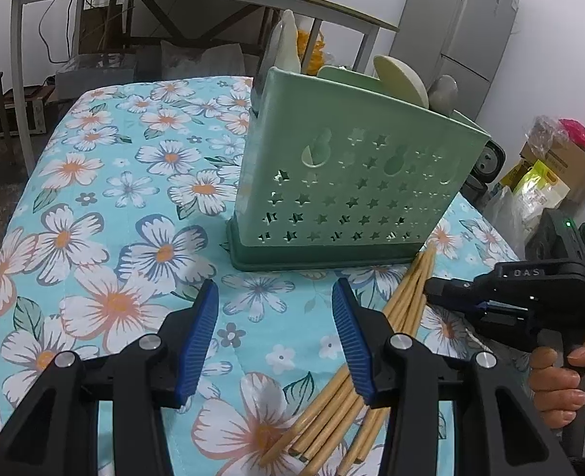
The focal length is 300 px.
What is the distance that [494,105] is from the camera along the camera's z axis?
1.754 meters

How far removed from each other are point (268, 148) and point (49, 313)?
0.551ft

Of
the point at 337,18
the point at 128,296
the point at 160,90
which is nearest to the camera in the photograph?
the point at 128,296

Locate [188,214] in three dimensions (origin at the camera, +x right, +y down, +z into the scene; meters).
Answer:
(-0.086, -0.019, 0.235)

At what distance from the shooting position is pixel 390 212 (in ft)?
0.726

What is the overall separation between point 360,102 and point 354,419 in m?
0.180

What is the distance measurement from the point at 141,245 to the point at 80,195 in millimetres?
82

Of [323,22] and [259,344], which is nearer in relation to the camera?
[259,344]

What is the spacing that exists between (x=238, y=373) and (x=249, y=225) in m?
0.094

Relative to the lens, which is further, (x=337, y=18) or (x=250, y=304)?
(x=337, y=18)

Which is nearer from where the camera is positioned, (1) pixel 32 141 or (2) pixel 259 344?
(2) pixel 259 344

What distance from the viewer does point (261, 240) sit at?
0.205m

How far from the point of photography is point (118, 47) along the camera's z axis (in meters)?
1.192

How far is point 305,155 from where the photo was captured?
0.537ft

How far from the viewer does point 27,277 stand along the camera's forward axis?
14.0cm

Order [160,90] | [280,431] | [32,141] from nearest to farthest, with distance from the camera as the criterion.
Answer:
[280,431]
[160,90]
[32,141]

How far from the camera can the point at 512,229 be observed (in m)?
1.081

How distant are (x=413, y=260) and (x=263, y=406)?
0.194 m

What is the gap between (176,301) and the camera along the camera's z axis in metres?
0.176

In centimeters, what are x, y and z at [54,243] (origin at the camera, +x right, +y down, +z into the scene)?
(-17.1, 0.8, 16.4)

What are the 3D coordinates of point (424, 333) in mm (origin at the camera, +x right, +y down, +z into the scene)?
(106, 77, 213)

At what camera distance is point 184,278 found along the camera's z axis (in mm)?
190

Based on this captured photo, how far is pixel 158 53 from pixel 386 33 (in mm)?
1724
